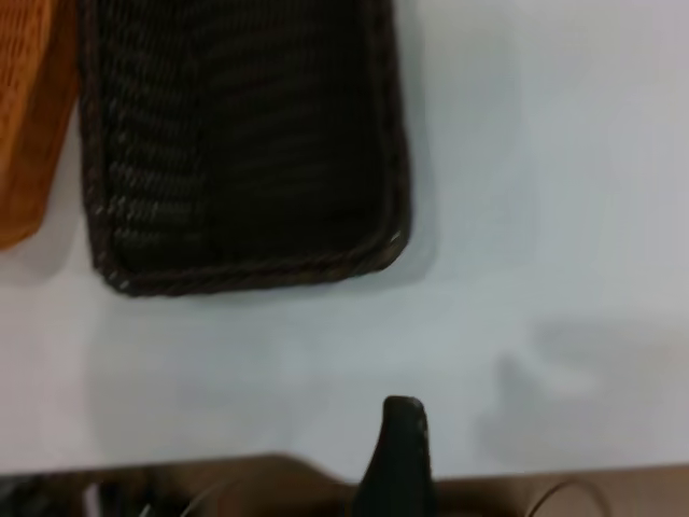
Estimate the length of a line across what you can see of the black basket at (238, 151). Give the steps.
True span ≈ 20.5 cm
Opposite edges: (82, 149), (406, 141)
Span in pixels = √((406 − 82)² + (149 − 141)²) = 324 px
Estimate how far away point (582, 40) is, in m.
0.446
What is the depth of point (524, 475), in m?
0.431
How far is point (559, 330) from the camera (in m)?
0.429
